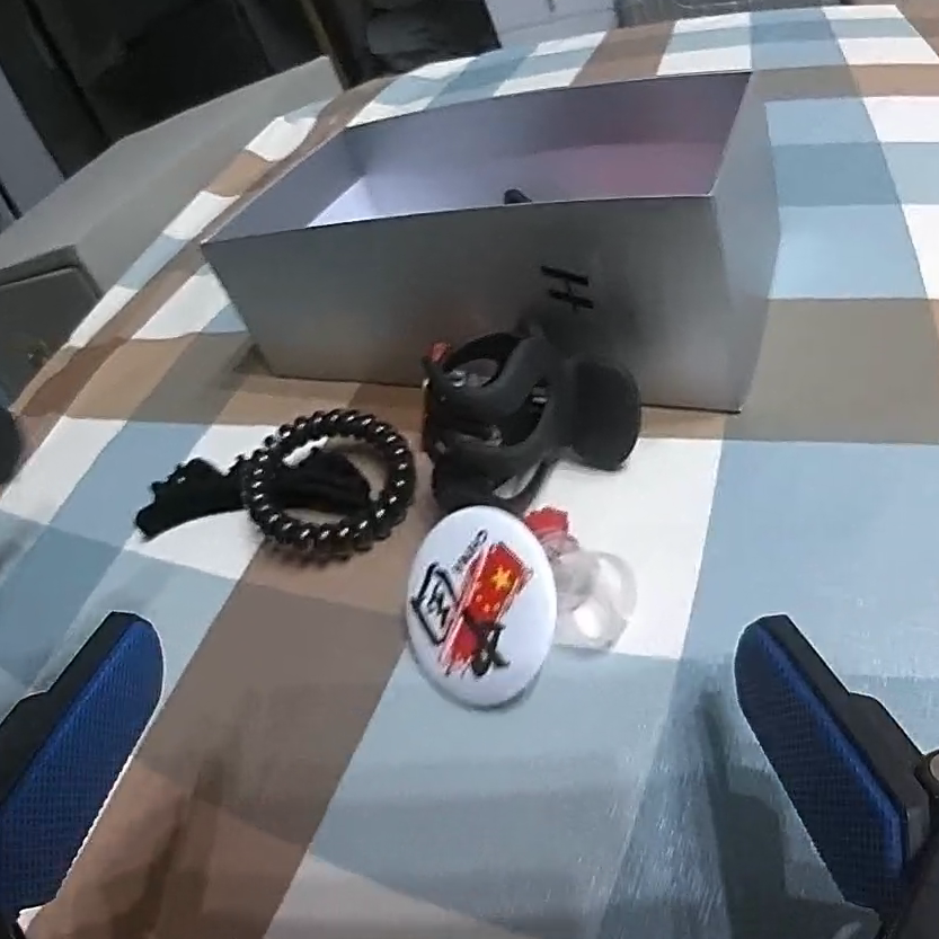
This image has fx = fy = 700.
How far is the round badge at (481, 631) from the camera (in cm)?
15.1
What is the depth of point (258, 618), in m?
0.18
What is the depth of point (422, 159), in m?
0.28
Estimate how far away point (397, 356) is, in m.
0.23
